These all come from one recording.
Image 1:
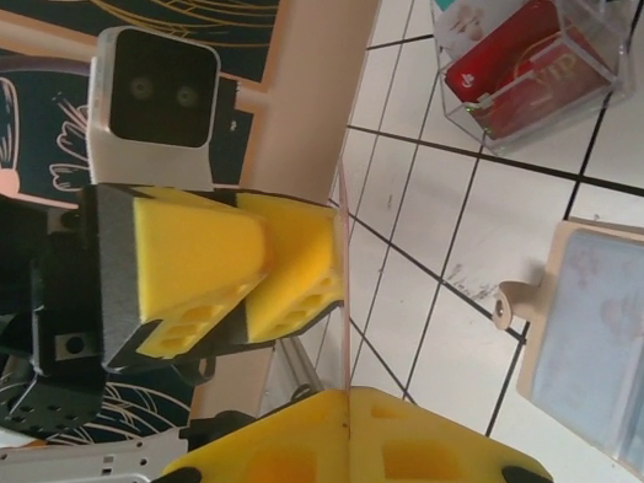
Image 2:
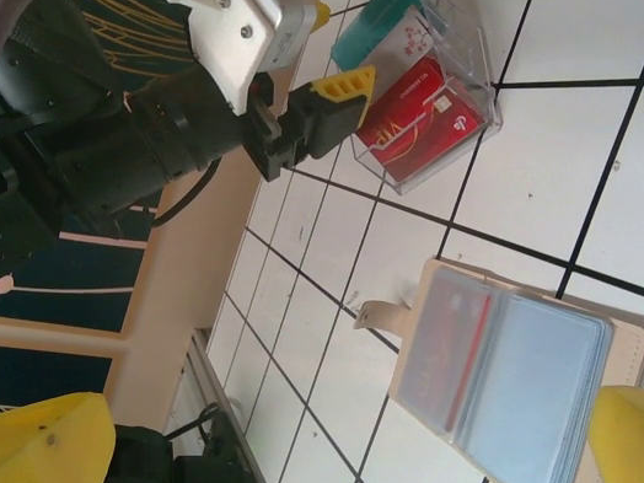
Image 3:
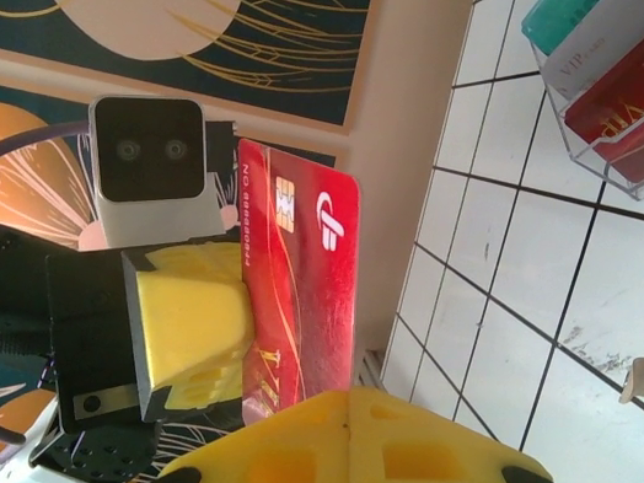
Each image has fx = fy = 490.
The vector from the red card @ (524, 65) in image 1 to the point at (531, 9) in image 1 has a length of twenty-nine millimetres.
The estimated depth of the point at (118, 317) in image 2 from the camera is seven hundred forty-four millimetres.
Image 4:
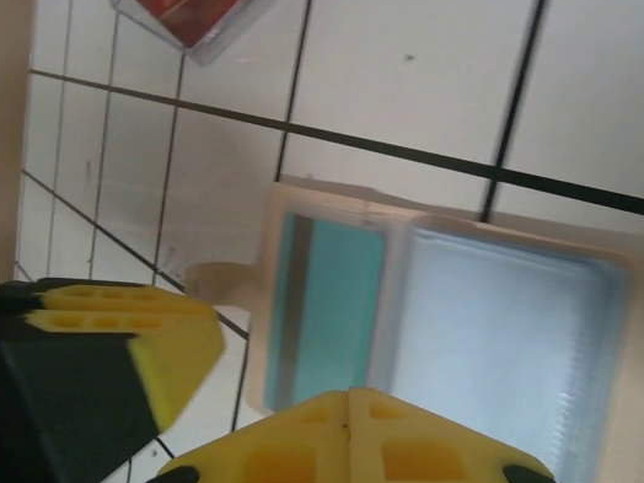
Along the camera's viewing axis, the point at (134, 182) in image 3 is one hundred ninety-six millimetres out.
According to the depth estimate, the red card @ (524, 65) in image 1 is two hundred sixty-five millimetres from the camera.
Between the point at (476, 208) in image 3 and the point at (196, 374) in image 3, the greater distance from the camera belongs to the point at (476, 208) in image 3.
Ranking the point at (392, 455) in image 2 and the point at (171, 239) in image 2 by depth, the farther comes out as the point at (171, 239) in image 2.
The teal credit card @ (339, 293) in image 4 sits one hundred seventy-nine millimetres from the camera.
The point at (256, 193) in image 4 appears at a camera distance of two hundred twenty-six millimetres.
